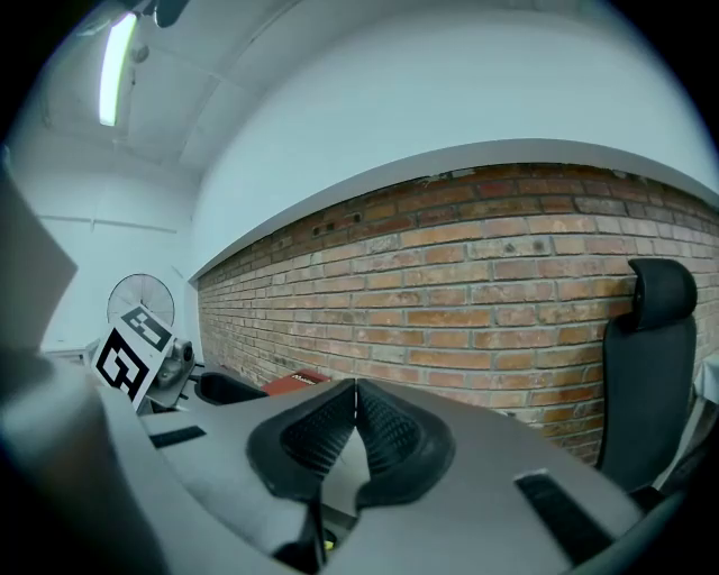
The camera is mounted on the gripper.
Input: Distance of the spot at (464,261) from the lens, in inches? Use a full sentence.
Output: The distance between the lens and the spot at (464,261) is 15.8in.
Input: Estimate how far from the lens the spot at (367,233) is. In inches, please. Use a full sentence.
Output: The spot at (367,233) sits 21.3in from the camera.
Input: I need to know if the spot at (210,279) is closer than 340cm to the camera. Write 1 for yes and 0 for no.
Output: 1
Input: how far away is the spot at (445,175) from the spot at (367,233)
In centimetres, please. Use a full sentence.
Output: The straight-line distance between the spot at (367,233) and the spot at (445,175) is 29.9cm.
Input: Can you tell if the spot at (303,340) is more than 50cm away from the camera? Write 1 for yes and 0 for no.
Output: 1
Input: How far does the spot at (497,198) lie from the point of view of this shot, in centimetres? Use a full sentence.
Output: The distance between the lens and the spot at (497,198) is 34.9cm.
